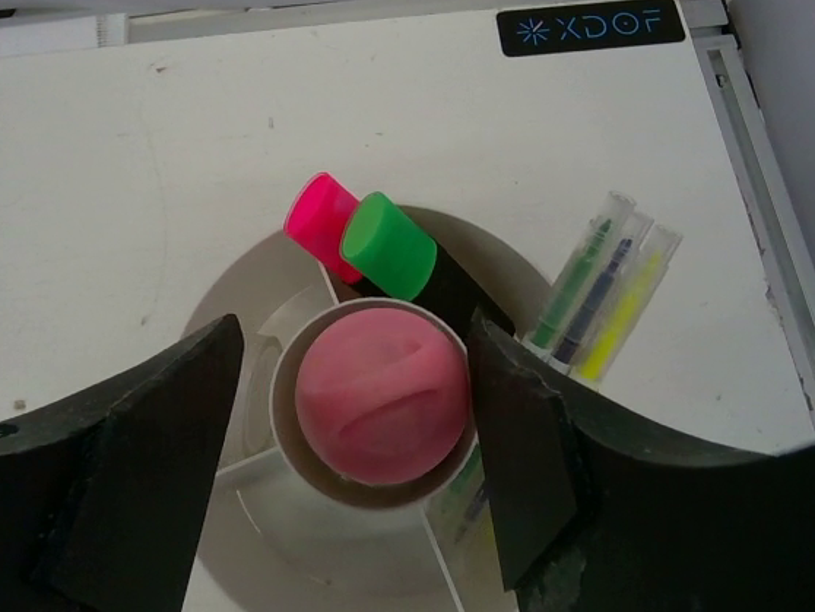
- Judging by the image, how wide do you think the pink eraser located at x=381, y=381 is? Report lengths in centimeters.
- 4.0 centimeters.
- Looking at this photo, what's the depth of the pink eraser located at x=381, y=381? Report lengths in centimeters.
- 12.4 centimeters.
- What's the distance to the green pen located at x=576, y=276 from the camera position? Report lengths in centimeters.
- 18.3 centimeters.
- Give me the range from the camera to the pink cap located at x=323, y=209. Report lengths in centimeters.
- 18.9 centimeters.
